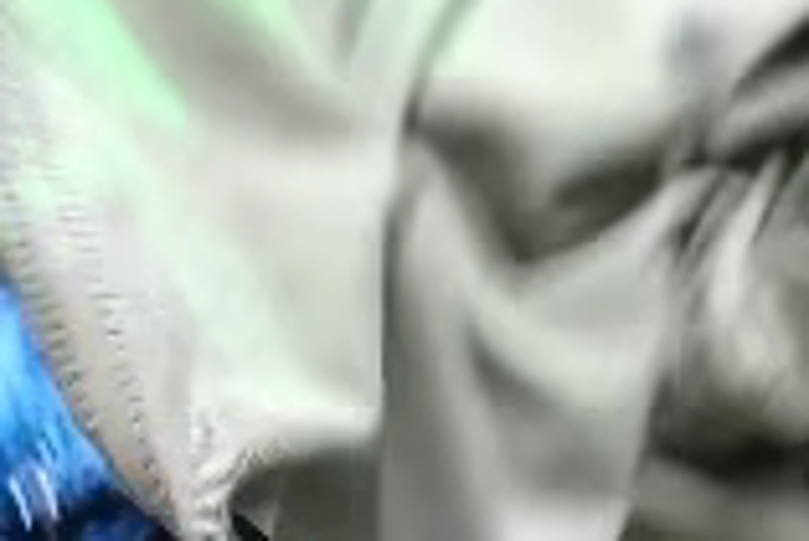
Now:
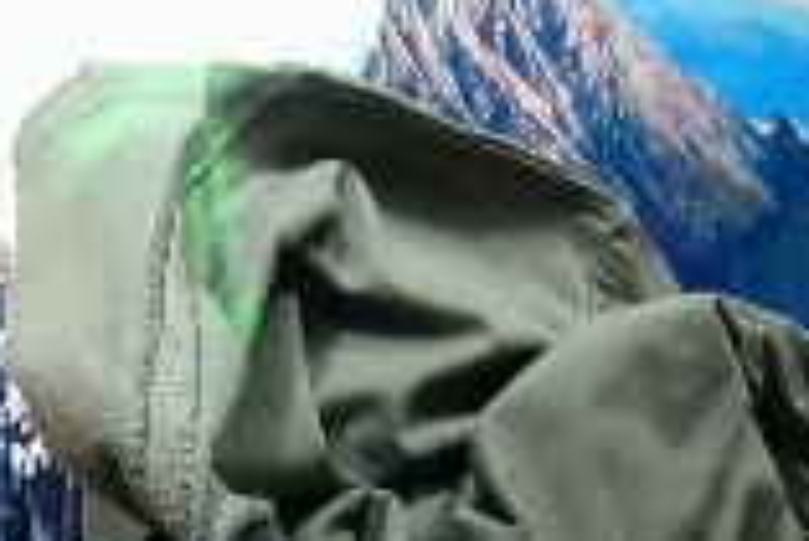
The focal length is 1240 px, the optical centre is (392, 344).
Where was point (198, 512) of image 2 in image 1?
moved
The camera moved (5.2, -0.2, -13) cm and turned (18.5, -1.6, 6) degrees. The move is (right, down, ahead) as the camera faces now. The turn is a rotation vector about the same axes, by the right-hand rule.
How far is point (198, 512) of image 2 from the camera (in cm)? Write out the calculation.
Same point in image 1: it moved, so can't triangulate
Depth by eye ≈ 14.7 cm
